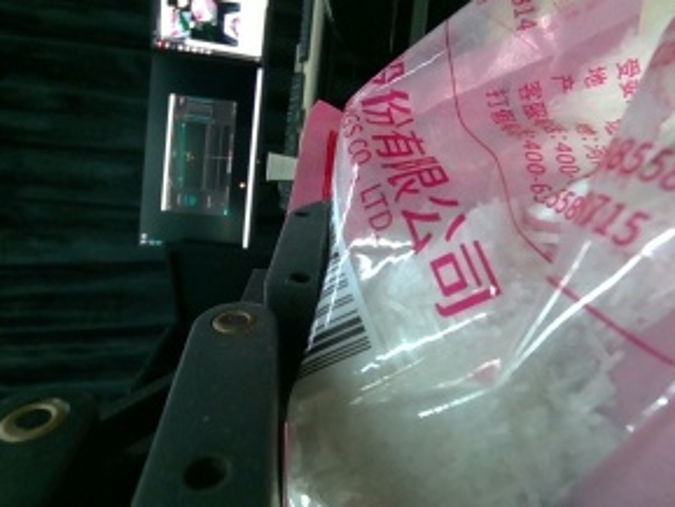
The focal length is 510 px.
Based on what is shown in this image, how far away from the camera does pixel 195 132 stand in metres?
1.71

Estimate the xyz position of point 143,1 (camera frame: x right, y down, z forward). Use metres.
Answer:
(-0.725, -0.947, 1.916)

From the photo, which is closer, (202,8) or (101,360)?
(202,8)

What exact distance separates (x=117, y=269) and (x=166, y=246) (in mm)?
444

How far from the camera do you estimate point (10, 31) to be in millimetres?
1914

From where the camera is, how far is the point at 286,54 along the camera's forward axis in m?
1.80

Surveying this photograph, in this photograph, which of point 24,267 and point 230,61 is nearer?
point 230,61

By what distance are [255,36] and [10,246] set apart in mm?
1248

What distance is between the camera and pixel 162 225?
1.74 m

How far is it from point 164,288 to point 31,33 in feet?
3.50

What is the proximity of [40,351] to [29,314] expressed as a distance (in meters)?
0.16

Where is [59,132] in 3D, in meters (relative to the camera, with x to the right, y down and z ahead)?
(-1.056, -0.464, 1.973)

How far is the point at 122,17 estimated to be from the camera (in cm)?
192.5

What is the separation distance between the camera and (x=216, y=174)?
1.73 metres

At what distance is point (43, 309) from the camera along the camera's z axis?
206.1 centimetres

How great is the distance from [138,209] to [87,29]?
692 millimetres

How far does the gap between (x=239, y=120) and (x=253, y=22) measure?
1.186ft

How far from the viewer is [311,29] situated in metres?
1.40

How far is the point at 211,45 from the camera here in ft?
5.78

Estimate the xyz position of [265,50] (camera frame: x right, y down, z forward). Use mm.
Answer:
(-251, -711, 1773)

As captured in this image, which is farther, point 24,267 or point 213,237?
point 24,267
